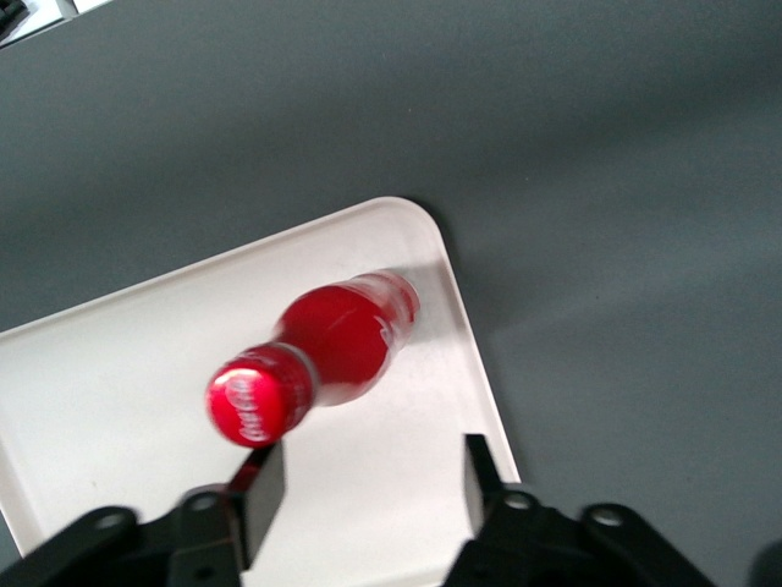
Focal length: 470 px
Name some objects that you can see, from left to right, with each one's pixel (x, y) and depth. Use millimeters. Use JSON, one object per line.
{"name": "white tray", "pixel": [102, 400], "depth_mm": 342}
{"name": "red plastic bottle", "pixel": [332, 344], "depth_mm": 167}

